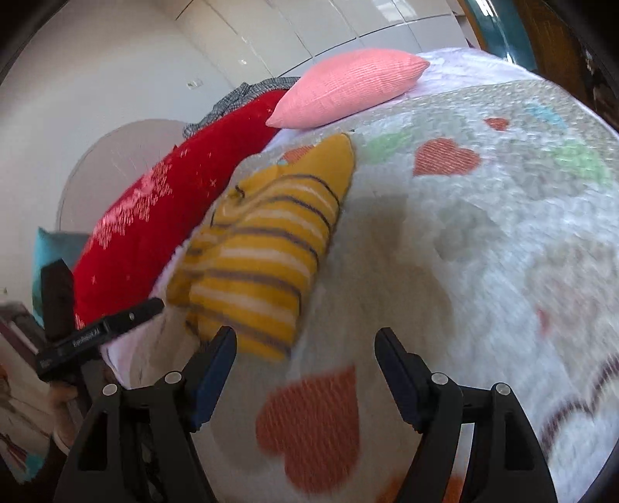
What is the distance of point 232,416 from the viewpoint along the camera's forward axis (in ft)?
0.57

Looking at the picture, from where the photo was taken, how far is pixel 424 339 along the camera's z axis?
13.6cm

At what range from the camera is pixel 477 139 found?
8.23 inches

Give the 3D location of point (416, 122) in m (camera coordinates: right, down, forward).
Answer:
(0.179, -0.235, 0.301)

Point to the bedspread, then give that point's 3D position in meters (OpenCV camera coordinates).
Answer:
(484, 252), at (0.133, -0.012, 0.142)

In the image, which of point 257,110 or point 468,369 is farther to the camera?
point 257,110

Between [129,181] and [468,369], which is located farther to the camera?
[129,181]

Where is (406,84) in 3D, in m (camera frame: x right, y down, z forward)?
(0.222, -0.403, 0.375)

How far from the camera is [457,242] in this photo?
160 mm

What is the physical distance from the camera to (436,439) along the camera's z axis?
4.4 cm

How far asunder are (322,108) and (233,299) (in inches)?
19.69

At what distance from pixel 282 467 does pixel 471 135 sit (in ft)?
1.32

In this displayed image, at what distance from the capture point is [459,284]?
142mm

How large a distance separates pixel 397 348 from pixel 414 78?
549mm

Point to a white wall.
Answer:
(116,58)

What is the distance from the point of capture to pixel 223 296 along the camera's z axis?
0.19 metres

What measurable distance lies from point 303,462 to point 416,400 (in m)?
0.11

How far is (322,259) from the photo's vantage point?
0.742ft

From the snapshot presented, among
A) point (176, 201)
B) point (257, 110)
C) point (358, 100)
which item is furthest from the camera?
point (257, 110)
